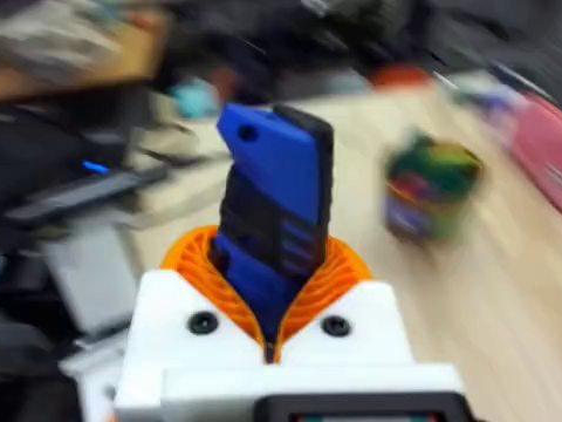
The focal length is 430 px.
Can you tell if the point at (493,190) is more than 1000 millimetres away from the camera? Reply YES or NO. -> NO
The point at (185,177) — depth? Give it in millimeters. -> 780 millimetres
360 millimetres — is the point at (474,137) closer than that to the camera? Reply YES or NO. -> NO
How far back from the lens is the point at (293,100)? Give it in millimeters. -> 1221 millimetres
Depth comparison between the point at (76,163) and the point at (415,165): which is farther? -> the point at (76,163)
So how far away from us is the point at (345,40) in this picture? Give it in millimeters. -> 2467 millimetres
